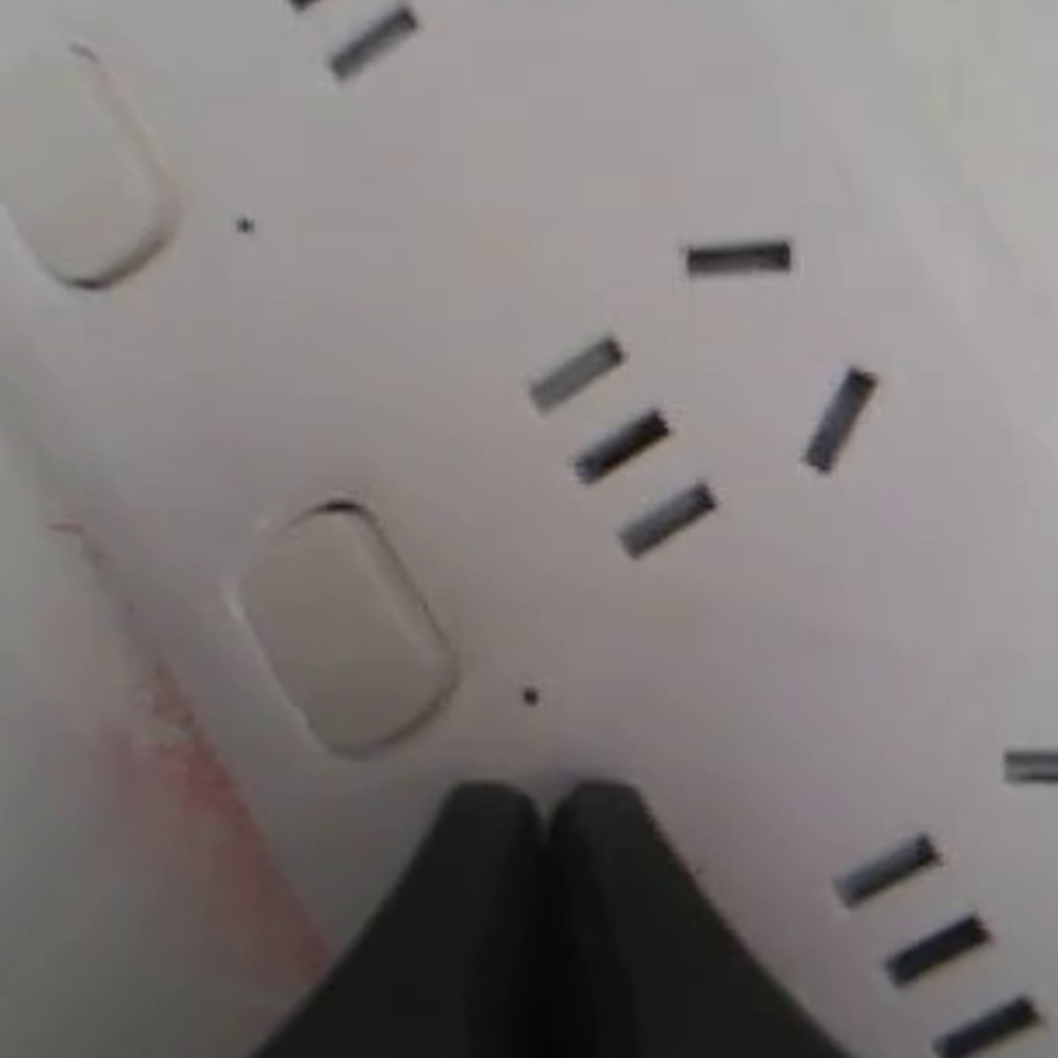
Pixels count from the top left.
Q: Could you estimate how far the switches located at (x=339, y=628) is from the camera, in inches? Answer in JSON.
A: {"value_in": 5.2}
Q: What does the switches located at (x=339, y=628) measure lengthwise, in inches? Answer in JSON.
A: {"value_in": 0.8}
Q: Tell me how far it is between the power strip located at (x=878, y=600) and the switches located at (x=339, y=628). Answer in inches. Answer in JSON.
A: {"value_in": 1.6}
